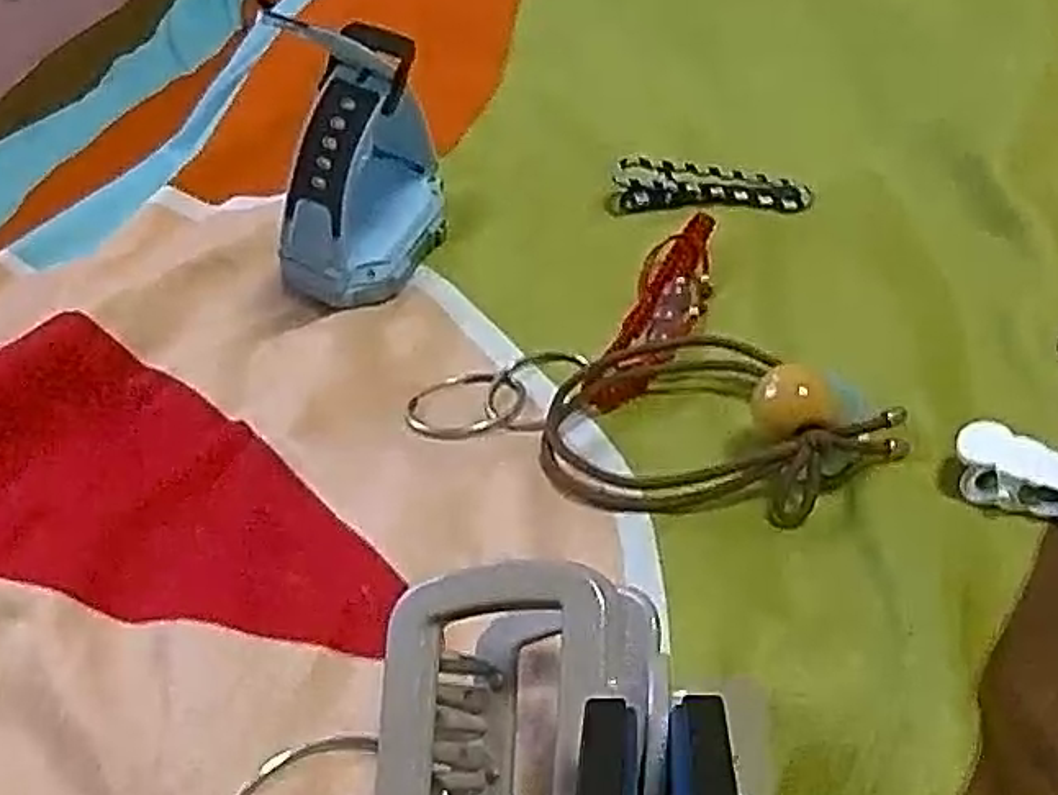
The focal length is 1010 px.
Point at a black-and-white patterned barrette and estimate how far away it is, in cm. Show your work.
Position in the image: (708, 190)
Edges: (609, 186), (804, 185)
Size in pixels = √((804 − 609)² + (186 − 185)²) = 195 px
True size ≈ 5.6 cm
Distance from the camera = focal length × true size / size in pixels = 1010 × 5.6 / 195 = 29.0 cm
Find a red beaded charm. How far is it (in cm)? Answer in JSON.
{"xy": [665, 308], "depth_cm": 25.3}
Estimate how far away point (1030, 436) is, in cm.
19.4
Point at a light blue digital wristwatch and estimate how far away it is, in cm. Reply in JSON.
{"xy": [354, 210], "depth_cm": 27.1}
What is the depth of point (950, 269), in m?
0.236
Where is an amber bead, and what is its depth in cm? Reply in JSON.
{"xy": [795, 397], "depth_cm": 20.2}
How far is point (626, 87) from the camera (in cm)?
31.8
